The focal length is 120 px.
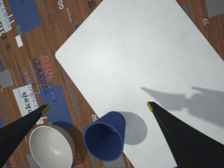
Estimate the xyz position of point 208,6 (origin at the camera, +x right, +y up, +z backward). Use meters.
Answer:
(0.177, 0.142, -0.225)

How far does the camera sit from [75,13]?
0.991 feet

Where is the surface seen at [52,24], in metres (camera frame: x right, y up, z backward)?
(-0.158, 0.158, -0.326)

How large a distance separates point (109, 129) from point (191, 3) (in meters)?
0.326

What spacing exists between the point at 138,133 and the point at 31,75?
359 mm

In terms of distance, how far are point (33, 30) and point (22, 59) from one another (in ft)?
0.328

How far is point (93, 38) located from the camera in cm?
29.9

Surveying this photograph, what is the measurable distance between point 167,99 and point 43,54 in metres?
0.351

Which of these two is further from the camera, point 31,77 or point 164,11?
point 31,77

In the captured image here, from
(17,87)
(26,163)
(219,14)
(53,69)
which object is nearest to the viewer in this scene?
(219,14)

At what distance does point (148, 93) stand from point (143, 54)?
0.294ft

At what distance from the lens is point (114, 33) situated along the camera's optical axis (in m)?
0.282

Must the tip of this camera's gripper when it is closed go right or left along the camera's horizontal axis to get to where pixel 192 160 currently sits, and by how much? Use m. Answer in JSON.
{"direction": "right", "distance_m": 0.052}

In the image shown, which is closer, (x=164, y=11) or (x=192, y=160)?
(x=192, y=160)

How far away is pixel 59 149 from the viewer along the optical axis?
38.9cm

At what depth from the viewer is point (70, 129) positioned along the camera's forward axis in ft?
1.207

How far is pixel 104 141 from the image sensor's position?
0.939 ft

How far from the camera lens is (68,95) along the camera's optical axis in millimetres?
349

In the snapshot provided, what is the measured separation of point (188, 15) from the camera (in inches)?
9.27

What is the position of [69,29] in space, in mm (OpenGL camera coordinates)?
(-110, 141, -314)

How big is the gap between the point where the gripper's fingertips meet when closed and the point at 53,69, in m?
0.276

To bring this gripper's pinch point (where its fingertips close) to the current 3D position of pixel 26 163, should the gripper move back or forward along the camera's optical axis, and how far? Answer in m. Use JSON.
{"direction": "forward", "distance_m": 0.329}

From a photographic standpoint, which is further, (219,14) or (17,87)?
(17,87)

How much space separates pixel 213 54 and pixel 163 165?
0.895 feet

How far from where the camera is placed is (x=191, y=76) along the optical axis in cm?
25.0

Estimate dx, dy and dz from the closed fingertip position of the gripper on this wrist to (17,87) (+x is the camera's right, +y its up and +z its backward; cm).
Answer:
(-30.0, 1.1, -27.6)

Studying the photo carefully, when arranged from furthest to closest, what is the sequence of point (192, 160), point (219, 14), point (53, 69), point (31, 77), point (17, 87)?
1. point (17, 87)
2. point (31, 77)
3. point (53, 69)
4. point (219, 14)
5. point (192, 160)
